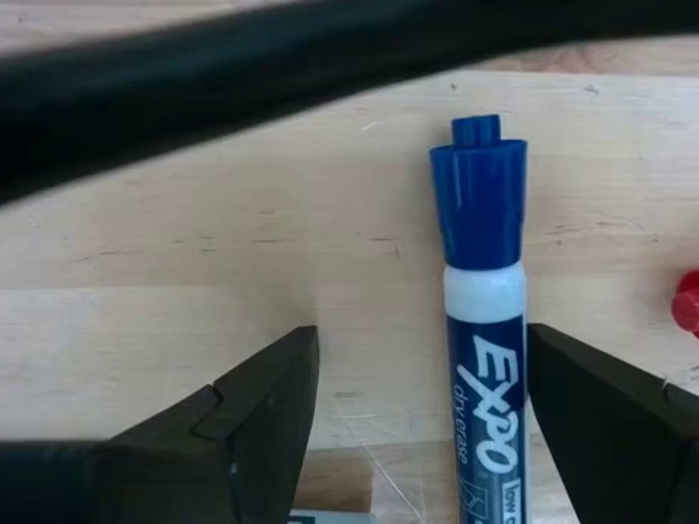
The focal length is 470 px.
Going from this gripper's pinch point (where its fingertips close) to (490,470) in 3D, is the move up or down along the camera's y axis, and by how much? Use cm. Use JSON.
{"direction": "down", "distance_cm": 2.5}

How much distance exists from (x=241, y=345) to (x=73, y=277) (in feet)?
0.117

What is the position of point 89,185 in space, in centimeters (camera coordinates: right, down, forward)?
(-4.9, -1.4, 9.2)

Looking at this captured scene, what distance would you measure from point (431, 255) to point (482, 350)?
2.2cm

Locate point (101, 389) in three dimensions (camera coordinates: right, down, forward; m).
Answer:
(-0.053, 0.028, 0.105)

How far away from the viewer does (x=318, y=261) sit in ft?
0.324

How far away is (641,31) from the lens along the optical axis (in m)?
0.089

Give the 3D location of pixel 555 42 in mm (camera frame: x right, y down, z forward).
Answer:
(40, -42, 89)

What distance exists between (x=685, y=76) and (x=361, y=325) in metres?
0.084

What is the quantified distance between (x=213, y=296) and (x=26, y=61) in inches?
2.07

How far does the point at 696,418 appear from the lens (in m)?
0.060

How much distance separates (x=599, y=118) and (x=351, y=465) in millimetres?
95

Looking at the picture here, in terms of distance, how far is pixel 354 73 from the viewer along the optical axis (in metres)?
0.089

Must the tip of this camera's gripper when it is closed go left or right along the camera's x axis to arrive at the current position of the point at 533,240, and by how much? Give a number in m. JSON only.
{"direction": "right", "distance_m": 0.022}

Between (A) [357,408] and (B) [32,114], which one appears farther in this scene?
(A) [357,408]

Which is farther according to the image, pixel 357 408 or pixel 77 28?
pixel 357 408

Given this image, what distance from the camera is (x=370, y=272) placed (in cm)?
10.0

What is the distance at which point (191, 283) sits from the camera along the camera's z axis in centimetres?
9.9

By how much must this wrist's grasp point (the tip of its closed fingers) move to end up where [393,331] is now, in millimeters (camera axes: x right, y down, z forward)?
(-8, -5, -4)

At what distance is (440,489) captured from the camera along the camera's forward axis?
4.61 inches

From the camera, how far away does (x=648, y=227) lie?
0.100 m

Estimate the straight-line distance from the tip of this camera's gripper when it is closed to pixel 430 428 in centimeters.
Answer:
2.0

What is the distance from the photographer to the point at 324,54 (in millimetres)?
88

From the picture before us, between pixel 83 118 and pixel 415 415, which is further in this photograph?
pixel 415 415

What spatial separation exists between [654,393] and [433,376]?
0.158 feet
